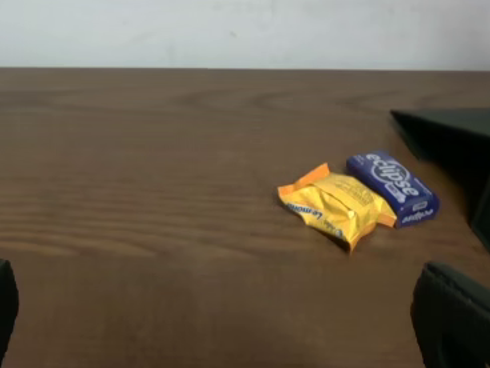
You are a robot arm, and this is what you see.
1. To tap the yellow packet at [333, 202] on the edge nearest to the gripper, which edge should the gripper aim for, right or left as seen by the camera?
left
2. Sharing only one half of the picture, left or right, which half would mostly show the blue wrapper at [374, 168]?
right
